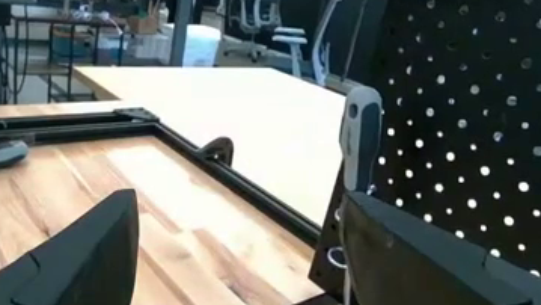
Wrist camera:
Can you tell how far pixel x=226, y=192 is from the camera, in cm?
approximately 68.0 centimetres
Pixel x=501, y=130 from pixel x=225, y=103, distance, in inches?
approximately 32.7 inches
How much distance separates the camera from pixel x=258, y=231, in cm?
approximately 60.1 centimetres
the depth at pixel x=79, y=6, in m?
approximately 2.870 metres
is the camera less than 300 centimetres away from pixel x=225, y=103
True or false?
true
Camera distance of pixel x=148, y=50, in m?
approximately 3.396 metres
